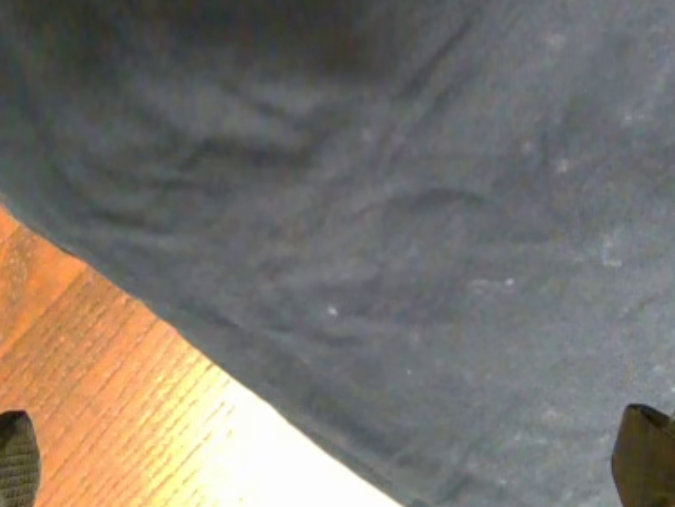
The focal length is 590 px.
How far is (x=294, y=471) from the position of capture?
0.681 feet

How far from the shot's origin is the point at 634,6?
0.17 metres

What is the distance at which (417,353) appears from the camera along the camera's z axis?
0.644 ft

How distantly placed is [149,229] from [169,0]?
6.8 cm

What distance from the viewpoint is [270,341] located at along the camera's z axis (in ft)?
0.64

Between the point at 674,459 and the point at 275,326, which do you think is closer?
the point at 674,459

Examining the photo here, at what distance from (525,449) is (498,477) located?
14 millimetres

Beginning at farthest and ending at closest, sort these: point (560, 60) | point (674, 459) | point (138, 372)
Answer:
point (138, 372) → point (560, 60) → point (674, 459)

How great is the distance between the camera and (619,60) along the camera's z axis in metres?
0.17

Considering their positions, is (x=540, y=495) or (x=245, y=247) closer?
(x=245, y=247)

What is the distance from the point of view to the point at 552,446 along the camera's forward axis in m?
0.21

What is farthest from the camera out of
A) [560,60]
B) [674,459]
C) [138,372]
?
[138,372]

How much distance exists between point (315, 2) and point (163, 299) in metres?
0.10

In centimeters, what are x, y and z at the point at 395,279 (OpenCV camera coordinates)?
(1.8, 0.8, 18.9)

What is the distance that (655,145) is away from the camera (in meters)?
0.18

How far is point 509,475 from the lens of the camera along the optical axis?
0.689 ft

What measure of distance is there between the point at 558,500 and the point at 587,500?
10mm

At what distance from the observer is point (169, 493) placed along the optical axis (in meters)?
0.21

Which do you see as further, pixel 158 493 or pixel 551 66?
pixel 158 493

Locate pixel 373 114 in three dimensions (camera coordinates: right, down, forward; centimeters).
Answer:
(1.1, -4.2, 17.6)

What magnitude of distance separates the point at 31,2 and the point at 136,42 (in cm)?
3.2

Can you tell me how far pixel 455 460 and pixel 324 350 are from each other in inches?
2.45

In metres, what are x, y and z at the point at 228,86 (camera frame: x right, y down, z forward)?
(-0.032, -0.049, 0.172)
